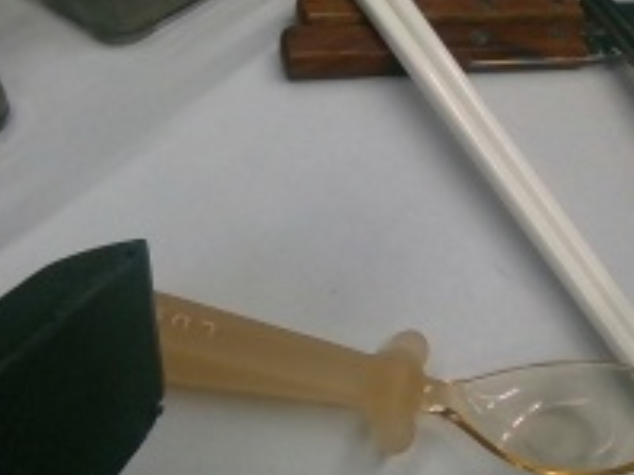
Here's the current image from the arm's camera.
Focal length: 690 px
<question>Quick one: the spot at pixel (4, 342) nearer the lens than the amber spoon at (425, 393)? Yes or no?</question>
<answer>Yes.</answer>
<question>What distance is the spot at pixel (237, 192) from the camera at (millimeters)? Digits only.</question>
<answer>185</answer>
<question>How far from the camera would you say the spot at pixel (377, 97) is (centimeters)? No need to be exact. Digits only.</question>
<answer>21</answer>
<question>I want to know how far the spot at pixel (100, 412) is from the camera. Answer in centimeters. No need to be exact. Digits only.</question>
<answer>8</answer>
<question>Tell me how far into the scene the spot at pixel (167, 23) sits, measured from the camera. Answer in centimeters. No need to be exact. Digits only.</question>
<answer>23</answer>
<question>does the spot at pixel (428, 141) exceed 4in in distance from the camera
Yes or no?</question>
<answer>Yes.</answer>
